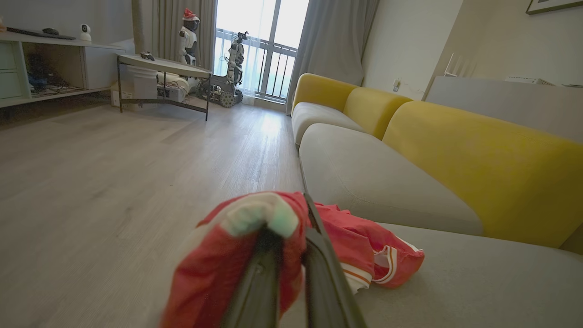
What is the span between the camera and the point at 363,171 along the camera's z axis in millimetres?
889

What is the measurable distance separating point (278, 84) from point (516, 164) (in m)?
3.597

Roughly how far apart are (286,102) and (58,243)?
133.57 inches

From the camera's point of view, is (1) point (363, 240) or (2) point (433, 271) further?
(2) point (433, 271)

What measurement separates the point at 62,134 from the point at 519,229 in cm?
234.0

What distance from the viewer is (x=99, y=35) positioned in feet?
7.077

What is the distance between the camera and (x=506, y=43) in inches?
59.56

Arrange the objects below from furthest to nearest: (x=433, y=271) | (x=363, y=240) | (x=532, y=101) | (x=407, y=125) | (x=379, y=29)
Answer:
1. (x=379, y=29)
2. (x=407, y=125)
3. (x=532, y=101)
4. (x=433, y=271)
5. (x=363, y=240)

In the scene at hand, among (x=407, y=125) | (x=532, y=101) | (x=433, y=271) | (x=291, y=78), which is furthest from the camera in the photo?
(x=291, y=78)

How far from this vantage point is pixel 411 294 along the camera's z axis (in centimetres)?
36.0

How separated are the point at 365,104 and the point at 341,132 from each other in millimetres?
912

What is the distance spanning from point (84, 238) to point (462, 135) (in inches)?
61.36

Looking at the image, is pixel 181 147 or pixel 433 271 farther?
pixel 181 147

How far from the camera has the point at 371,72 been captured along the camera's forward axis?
3.077m

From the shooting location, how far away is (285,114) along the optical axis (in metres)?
3.648

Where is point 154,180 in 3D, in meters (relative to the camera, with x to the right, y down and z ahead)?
(-0.701, 0.087, 1.161)

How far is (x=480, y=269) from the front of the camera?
1.534 feet

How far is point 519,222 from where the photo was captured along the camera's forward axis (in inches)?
28.25

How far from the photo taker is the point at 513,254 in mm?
553

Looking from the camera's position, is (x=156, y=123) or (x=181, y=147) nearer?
(x=181, y=147)

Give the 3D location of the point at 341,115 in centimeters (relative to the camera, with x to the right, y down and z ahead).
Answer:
(49.7, -46.1, 217.2)

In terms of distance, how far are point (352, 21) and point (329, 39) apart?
0.409m

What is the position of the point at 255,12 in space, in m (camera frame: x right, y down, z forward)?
(-0.527, -2.304, 3.422)
